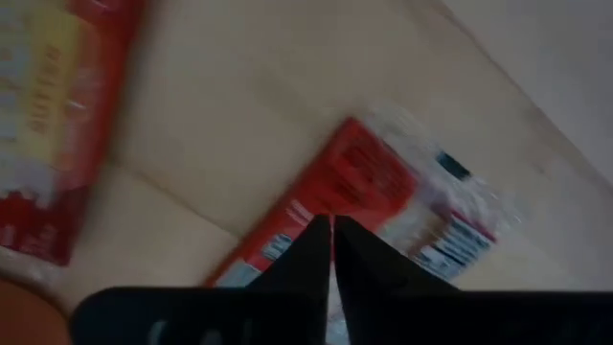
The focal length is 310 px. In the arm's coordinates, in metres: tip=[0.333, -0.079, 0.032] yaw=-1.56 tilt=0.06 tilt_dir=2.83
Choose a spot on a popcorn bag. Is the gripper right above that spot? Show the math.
Popcorn bag: at (67, 37)
Going straight down, the gripper lands at: (332, 188)
Gap right in the image ≈ -0.095 m
Gap up in the image ≈ 0.063 m
Image right, in the arm's axes = (cos(yaw), sin(yaw)) = (cos(-1.56), sin(-1.56)) = (0.011, -1.000)
Image up, in the arm's axes = (-sin(yaw), cos(yaw)) = (1.000, 0.011)
Move = gap right × image right + gap up × image up = -0.095 × (0.011, -1.000) + 0.063 × (1.000, 0.011) = (0.062, 0.096) m
Target = tip + move = (0.333, -0.079) + (0.062, 0.096) = (0.395, 0.017) m
Length of the move = √(0.062² + 0.096²) = 0.114 m
Lined up (within 0.02 m)? 0.114 ≥ 0.02, so no
